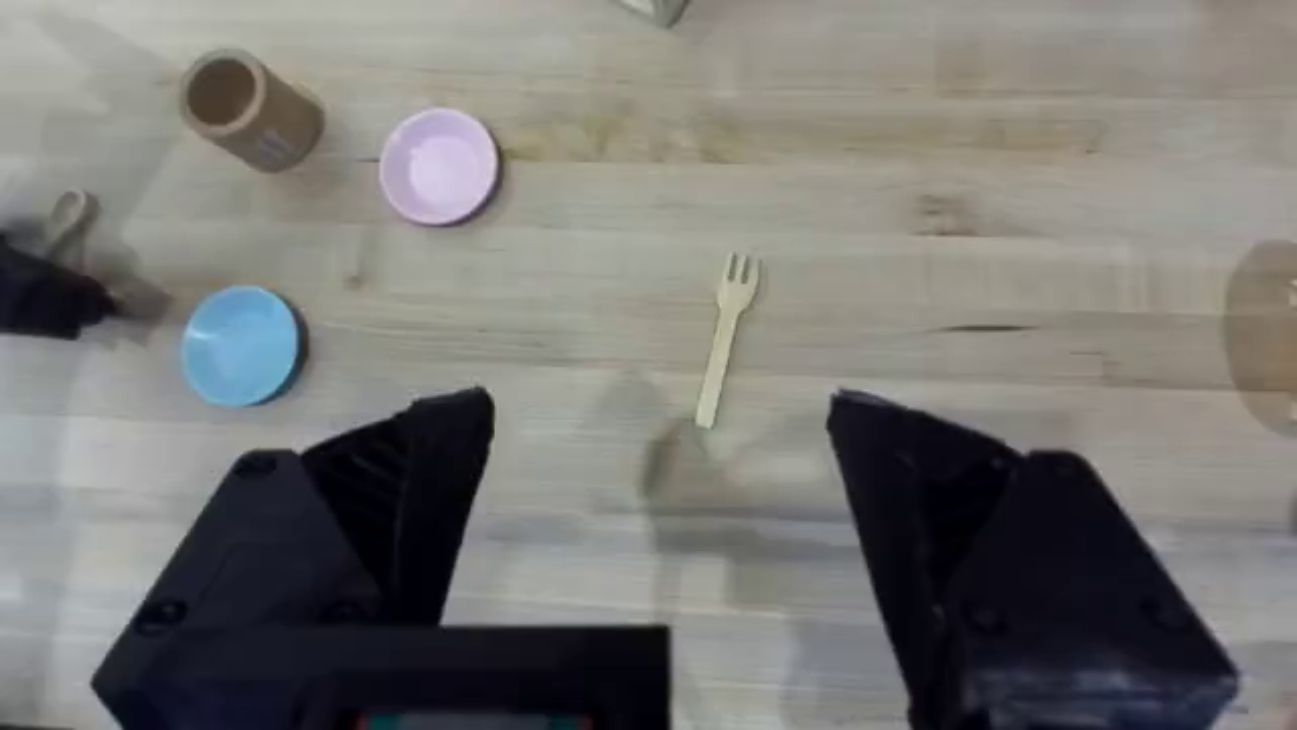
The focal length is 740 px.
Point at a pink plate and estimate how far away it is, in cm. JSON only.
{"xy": [438, 165], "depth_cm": 49.3}
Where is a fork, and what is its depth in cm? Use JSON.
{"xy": [740, 276], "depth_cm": 46.7}
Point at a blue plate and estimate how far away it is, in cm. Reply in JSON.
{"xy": [240, 343], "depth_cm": 48.8}
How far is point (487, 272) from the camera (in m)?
0.48
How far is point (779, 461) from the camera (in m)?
0.45
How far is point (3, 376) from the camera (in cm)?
50.3
